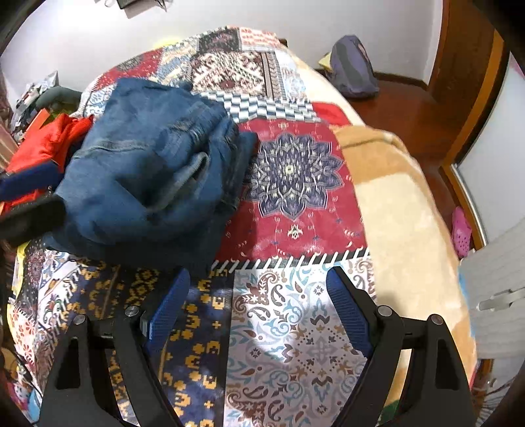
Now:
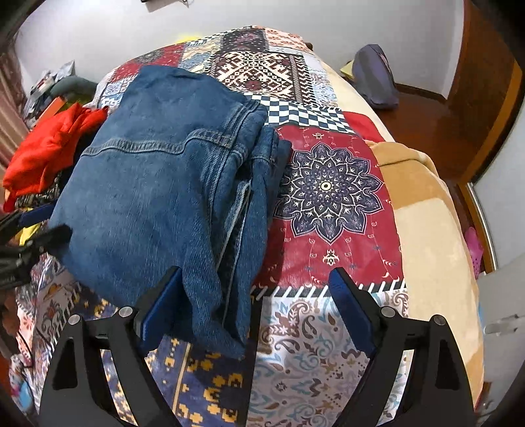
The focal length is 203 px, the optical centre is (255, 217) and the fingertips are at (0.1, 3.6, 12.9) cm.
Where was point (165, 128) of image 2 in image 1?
[141, 130]
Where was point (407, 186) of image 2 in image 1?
[369, 163]
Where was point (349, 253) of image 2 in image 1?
[312, 227]
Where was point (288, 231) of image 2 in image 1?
[256, 212]
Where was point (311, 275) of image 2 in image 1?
[277, 248]
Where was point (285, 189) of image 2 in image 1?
[253, 175]
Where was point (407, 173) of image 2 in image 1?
[371, 152]
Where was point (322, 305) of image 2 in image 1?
[289, 275]
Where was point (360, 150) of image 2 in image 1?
[322, 134]
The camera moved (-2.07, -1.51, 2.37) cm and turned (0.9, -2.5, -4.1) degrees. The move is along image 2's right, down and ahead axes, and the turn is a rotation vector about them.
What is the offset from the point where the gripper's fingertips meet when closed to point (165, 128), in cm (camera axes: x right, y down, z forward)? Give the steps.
Match in image 1: (141, 130)
Lens distortion: too large to triangulate
Depth by eye ≈ 16.8 cm
Right of the camera ≈ -8.7 cm
Down from the camera ≈ -8.5 cm
From the fingertips = (right, down, depth) - fingertips = (-8.7, -8.5, 16.8) - (0.1, 3.6, 12.9) = (-8.8, -12.1, 3.9) cm
Between the fingers? no
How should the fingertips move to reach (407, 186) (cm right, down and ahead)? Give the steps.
Match in image 1: (369, 163)
Lens distortion: too large to triangulate
Depth by eye ≈ 17.5 cm
Right of the camera ≈ 16.6 cm
Down from the camera ≈ -3.4 cm
From the fingertips = (right, down, depth) - fingertips = (16.6, -3.4, 17.5) - (0.1, 3.6, 12.9) = (16.5, -7.0, 4.6) cm
Between the fingers? no
